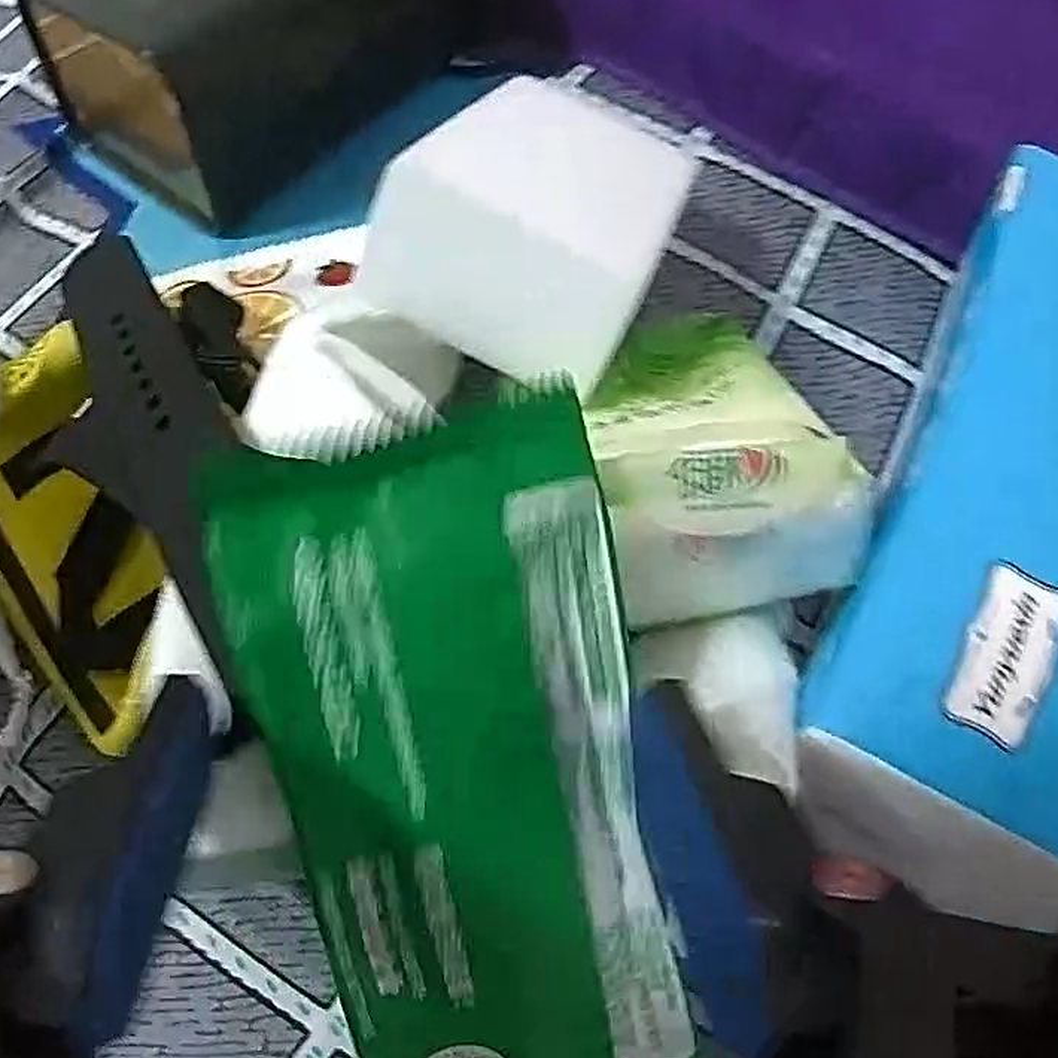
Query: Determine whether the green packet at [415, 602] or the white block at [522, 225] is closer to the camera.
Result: the green packet
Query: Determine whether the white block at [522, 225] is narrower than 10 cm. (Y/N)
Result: Y
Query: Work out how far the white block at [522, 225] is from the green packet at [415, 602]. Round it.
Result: 3 in
